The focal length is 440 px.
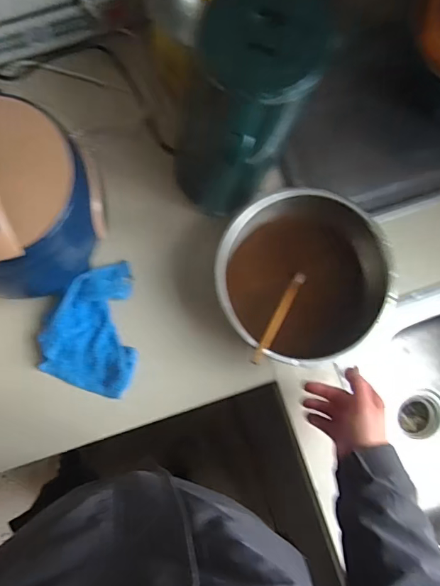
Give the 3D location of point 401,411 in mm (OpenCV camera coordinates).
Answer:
(341, 246, 907)

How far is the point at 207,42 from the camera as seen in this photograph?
474mm

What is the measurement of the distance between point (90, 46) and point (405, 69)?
1.523 ft

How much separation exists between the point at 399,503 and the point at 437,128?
573 mm

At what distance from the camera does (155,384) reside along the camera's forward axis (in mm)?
635

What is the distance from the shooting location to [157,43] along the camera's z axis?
667 mm

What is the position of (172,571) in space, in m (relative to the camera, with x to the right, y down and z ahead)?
(-0.031, 0.174, 0.249)

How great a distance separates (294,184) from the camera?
0.703 m

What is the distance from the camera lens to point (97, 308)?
2.005 feet

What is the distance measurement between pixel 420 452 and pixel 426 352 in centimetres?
19.0

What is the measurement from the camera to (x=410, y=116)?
0.785 metres

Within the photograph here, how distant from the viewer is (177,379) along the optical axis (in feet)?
2.109

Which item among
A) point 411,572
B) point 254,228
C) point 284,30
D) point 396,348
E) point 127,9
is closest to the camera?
point 411,572

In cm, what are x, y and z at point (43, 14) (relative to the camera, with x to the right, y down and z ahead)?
(-24.5, -36.1, 62.6)

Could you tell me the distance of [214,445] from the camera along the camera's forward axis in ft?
4.384

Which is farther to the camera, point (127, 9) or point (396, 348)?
point (396, 348)

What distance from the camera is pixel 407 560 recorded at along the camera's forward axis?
1.341 ft

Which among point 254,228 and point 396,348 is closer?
point 254,228

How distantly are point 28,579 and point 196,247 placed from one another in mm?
488

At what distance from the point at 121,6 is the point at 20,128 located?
35.9 centimetres

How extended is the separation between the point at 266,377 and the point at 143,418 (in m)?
0.189

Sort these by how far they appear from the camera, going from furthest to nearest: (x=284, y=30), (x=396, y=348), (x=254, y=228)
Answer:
1. (x=396, y=348)
2. (x=254, y=228)
3. (x=284, y=30)

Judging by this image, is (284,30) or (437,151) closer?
(284,30)
